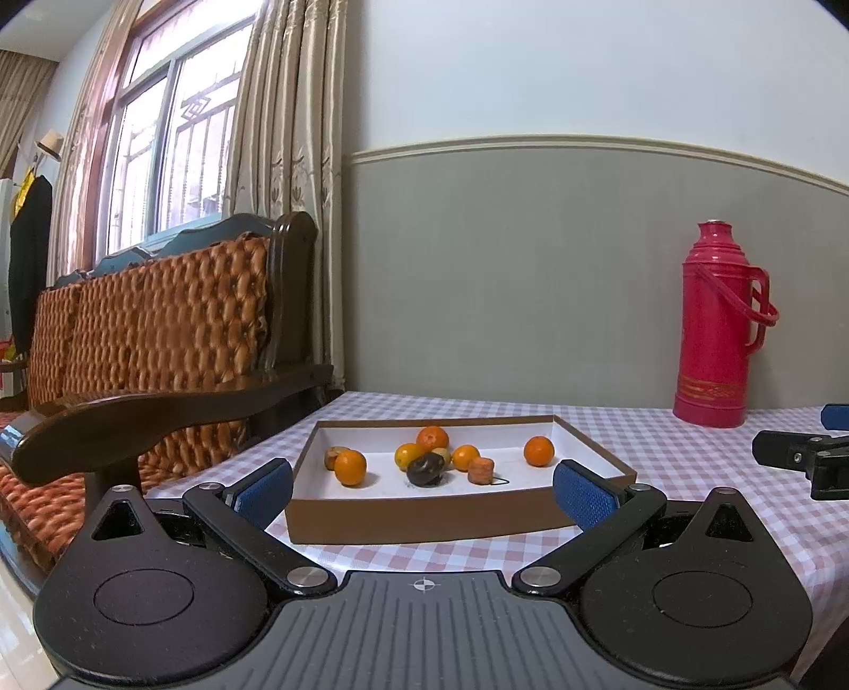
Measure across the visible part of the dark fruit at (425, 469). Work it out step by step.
True size: about 3.9 cm
Edge pixels: (407, 469), (443, 469)
Size in the image = 443 - 407 = 36 px
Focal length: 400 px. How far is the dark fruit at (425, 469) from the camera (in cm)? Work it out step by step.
Depth = focal length * true size / size in the image = 400 * 3.9 / 36 = 43.3 cm
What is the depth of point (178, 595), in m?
0.048
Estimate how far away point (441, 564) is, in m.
0.285
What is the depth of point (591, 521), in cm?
10.3
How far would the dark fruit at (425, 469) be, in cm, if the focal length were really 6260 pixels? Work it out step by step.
Depth = focal length * true size / size in the image = 6260 * 3.9 / 36 = 678.2 cm
